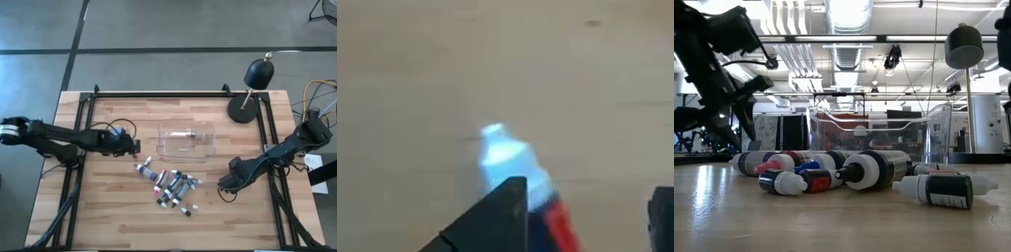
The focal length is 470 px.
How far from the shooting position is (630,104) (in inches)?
6.31

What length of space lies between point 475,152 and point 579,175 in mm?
37

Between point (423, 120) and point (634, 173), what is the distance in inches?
2.95

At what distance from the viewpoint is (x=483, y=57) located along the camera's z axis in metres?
0.143

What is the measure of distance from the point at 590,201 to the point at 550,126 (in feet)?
0.098

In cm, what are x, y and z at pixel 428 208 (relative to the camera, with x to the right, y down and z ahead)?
(-2.2, 2.4, 14.0)

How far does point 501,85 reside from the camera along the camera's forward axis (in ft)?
0.476

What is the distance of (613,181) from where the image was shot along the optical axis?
0.525 feet

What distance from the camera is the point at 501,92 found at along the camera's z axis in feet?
0.476

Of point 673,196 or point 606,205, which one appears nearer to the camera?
point 673,196

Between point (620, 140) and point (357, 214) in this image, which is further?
point (620, 140)

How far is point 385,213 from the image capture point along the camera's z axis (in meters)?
0.136

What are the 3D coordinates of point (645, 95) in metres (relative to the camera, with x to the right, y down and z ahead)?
(0.049, -0.011, 0.162)

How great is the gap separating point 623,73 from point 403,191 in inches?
3.19

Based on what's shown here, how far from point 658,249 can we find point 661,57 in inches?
3.42

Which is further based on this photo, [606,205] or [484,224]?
[606,205]

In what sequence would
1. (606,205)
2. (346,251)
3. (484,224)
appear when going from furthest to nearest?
(606,205) > (346,251) > (484,224)

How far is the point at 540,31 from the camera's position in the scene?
0.485 ft

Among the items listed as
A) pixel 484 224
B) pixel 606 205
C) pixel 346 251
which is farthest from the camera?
pixel 606 205

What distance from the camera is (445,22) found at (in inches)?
5.44

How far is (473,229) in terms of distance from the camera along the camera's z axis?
3.08 inches

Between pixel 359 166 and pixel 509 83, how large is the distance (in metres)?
0.049

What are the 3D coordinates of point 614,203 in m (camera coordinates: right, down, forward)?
(0.038, 0.027, 0.161)
